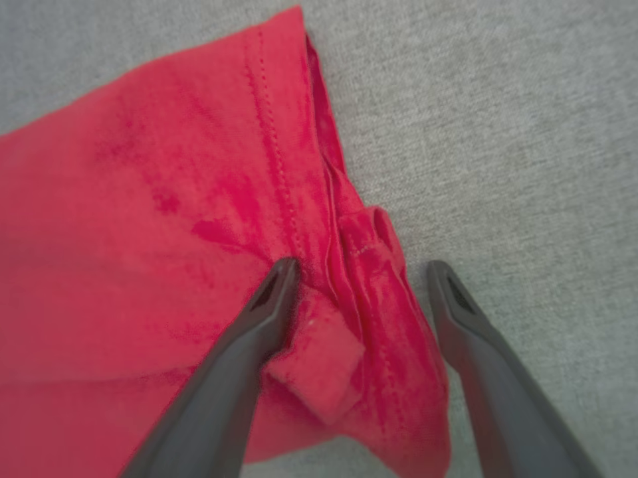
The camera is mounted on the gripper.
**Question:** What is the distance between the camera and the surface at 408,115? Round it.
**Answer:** 9 cm

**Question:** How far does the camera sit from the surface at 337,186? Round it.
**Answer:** 10 cm

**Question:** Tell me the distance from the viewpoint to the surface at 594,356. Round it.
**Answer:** 8 cm

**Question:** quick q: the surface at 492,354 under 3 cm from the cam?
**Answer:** no

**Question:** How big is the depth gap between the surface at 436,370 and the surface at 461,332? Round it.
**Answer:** 2 cm

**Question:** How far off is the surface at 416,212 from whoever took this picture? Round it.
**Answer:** 9 cm

